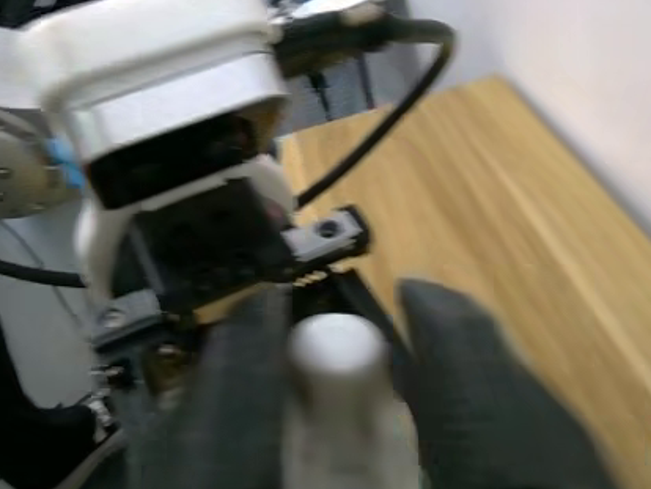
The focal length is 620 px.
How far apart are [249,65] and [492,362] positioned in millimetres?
75

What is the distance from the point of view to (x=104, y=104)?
0.112 m

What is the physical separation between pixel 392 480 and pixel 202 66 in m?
0.084

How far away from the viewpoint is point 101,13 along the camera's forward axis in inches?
4.34

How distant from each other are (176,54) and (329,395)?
68 millimetres

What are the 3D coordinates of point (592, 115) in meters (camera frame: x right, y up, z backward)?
(0.179, 0.087, -0.419)

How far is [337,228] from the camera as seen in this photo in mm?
155

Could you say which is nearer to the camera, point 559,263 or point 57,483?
point 559,263

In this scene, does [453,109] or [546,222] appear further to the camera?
[453,109]

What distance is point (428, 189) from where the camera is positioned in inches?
18.00

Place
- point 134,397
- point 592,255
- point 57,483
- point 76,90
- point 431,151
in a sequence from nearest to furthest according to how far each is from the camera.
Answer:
point 76,90, point 134,397, point 592,255, point 431,151, point 57,483

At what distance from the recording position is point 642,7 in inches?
13.00

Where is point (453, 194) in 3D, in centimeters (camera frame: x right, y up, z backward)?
(9.2, 3.6, -44.6)

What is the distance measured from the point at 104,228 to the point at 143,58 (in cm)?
5.3

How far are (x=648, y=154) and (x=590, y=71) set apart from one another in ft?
0.247

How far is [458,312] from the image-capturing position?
0.091 m

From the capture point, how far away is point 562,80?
1.473ft

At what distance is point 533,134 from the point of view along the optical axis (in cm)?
48.1

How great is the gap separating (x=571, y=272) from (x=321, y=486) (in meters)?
0.295

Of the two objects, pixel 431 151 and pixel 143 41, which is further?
pixel 431 151

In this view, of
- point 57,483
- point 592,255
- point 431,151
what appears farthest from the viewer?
point 57,483

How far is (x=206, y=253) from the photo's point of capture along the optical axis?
0.464ft

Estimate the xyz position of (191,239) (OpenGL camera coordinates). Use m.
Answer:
(-0.032, 0.001, -0.143)
